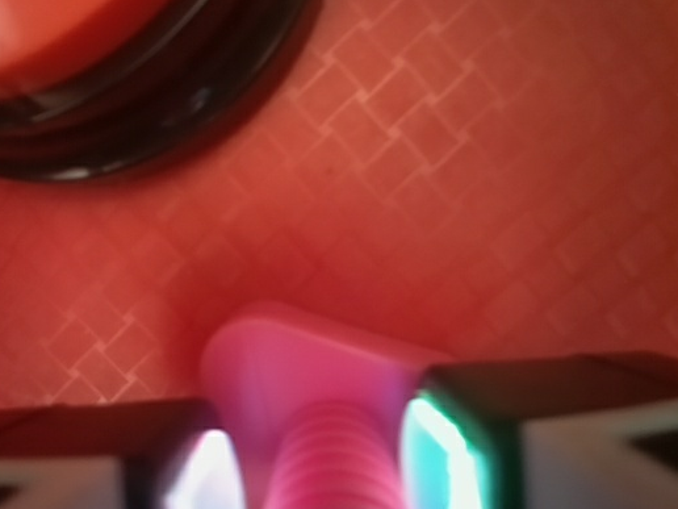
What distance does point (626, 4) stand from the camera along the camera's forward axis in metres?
0.073

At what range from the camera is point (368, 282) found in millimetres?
76

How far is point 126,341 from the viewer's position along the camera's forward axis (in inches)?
2.99

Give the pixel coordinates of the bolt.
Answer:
[327, 479]

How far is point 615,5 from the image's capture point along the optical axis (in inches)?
2.85

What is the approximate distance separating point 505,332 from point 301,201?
0.140 ft

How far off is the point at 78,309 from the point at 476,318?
72 mm

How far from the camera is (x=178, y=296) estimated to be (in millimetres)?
75

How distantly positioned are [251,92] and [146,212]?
0.027 m

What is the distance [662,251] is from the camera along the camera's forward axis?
3.00 inches

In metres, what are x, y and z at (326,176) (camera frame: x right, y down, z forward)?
(-0.002, -0.013, 0.074)

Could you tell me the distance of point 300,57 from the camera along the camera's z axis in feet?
0.236

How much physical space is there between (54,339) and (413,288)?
6.6 cm

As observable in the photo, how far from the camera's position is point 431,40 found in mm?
72

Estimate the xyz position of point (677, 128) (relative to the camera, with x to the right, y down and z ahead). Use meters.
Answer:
(0.060, -0.022, 0.074)
